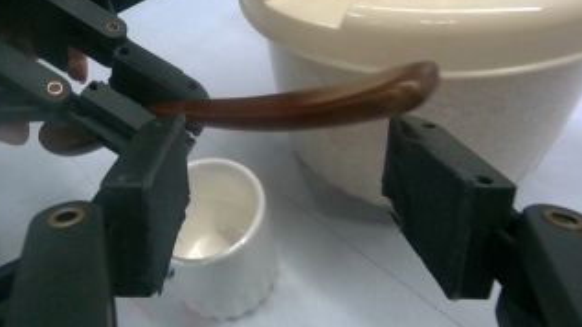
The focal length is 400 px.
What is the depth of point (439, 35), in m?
0.141
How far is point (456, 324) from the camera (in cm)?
20.2
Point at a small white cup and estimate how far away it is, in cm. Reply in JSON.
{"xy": [221, 236], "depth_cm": 24.9}
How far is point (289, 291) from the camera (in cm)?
22.9
